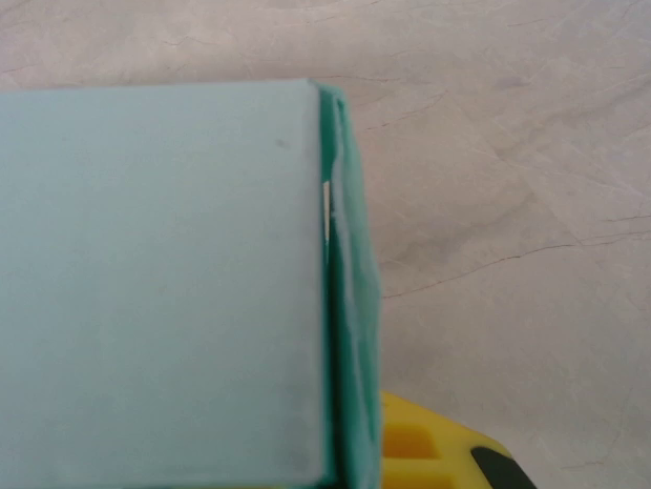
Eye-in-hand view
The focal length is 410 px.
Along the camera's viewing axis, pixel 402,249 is 16.6 centimetres out.
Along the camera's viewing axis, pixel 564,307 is 14.8 centimetres out.
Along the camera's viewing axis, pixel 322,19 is 21.0 centimetres out.
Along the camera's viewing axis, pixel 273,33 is 21.4 centimetres out.
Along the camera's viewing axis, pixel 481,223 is 16.3 centimetres out.
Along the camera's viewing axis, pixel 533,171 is 16.5 centimetres out.
